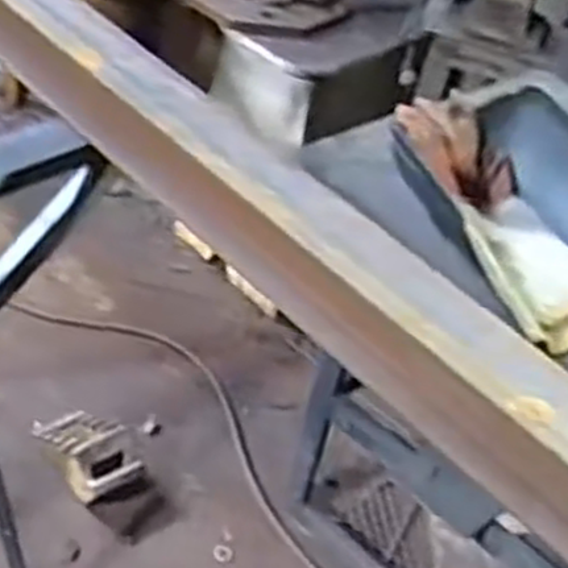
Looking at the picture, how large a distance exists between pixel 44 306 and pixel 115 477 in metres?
0.433

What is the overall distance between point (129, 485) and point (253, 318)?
0.607 metres

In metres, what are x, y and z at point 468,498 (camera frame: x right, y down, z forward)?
(0.275, 0.324, 1.432)

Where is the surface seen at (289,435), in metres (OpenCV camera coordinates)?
(0.011, 0.327, 2.029)

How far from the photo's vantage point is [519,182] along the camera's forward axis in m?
1.387

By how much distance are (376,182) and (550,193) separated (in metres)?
0.234

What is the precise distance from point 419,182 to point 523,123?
20.0 centimetres

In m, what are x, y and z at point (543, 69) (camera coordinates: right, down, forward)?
(0.455, -0.372, 1.855)

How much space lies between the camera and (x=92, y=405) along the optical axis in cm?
199.2

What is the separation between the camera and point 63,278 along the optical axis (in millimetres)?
2134

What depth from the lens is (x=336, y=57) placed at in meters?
1.970

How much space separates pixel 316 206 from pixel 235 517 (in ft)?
2.487

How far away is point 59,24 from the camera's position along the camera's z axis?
1430mm

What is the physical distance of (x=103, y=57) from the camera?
1.387 m

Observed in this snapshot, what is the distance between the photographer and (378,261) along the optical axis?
3.742 feet

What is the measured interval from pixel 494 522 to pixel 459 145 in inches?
22.02

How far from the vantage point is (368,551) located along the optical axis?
1793 mm

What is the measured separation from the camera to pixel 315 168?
149.7 centimetres
